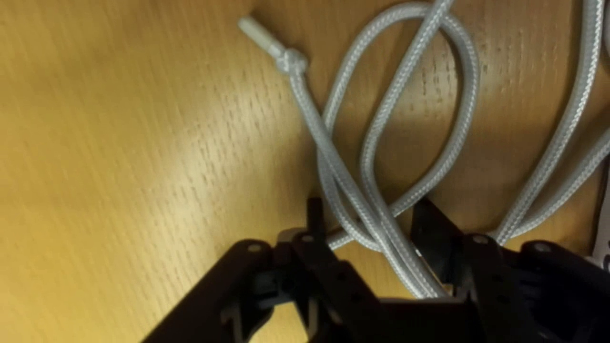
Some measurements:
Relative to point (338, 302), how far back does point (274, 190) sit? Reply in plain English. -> The gap is 78 mm.
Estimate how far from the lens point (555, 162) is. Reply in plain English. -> Estimated at 154 mm.
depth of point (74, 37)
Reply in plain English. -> 143 mm or so.
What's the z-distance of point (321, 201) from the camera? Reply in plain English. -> About 161 mm from the camera.
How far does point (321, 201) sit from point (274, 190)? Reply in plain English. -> About 22 mm.
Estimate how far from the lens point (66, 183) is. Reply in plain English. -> About 165 mm.
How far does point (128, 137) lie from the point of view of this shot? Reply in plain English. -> It's roughly 157 mm from the lens.
